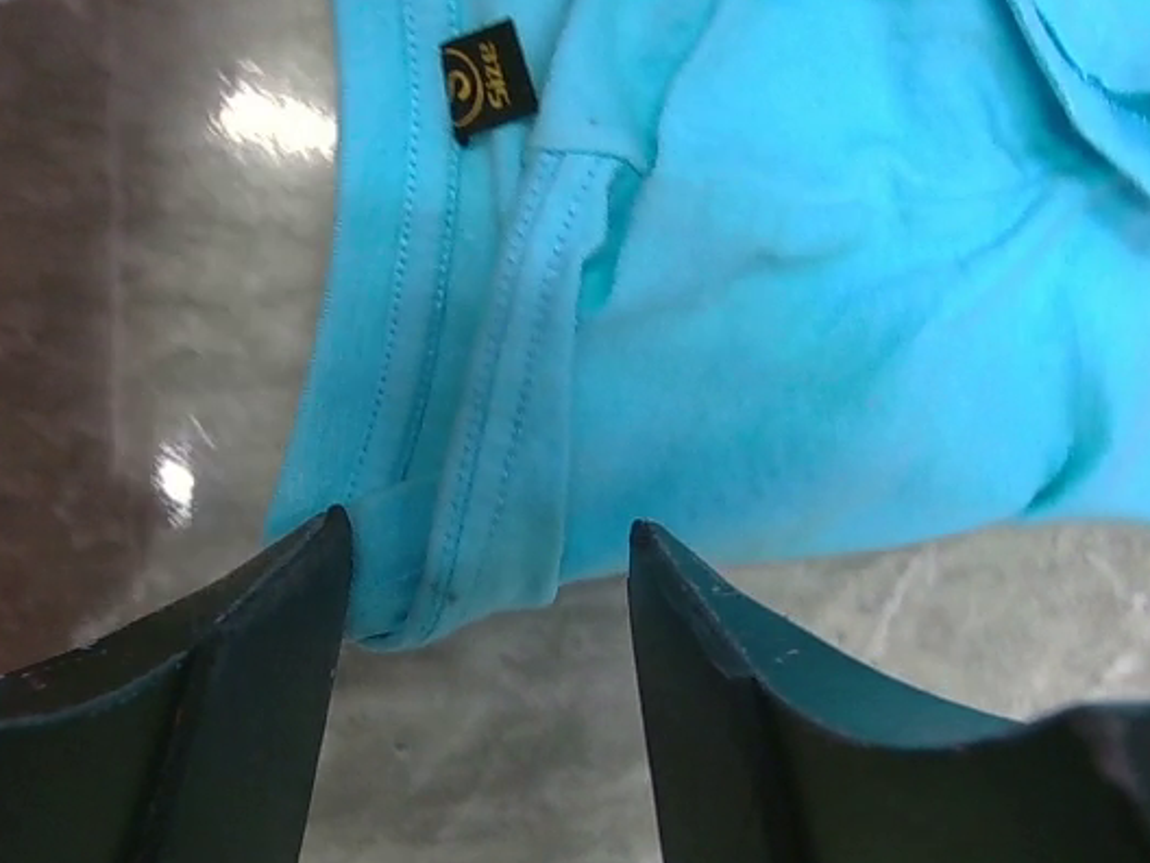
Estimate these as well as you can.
Input: Determine the physical width of the small dark label at pixel x=484, y=64.
A. 0.6 inches
B. 1.2 inches
Output: A. 0.6 inches
Input: I want to know how far the turquoise cloth at pixel x=837, y=264 is from the camera.
A. 1.5 inches
B. 2.5 inches
C. 4.2 inches
D. 6.9 inches
Output: D. 6.9 inches
Input: What is the Euclidean distance between the small dark label at pixel x=484, y=64 and the turquoise cloth at pixel x=837, y=264?
A. 6.2 inches
B. 3.2 inches
Output: B. 3.2 inches
Input: Tell me how far into the scene the small dark label at pixel x=484, y=64 sits, measured from the camera.
A. 9.6 inches
B. 6.0 inches
C. 15.3 inches
Output: B. 6.0 inches
